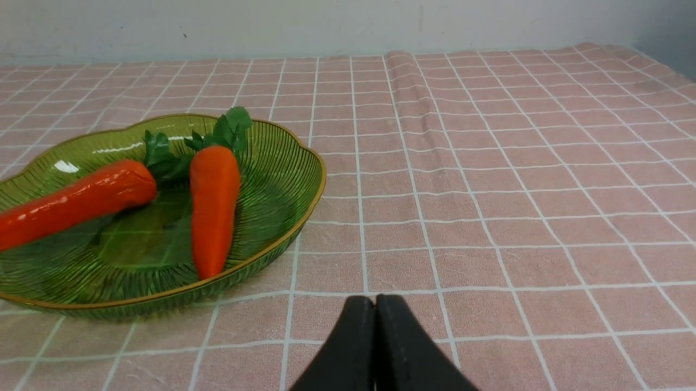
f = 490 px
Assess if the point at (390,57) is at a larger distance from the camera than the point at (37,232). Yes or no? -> yes
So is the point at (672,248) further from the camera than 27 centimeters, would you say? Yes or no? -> yes
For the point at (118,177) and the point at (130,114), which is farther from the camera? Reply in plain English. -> The point at (130,114) is further away.
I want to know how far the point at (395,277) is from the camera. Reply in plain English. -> Close to 33.2 centimeters.
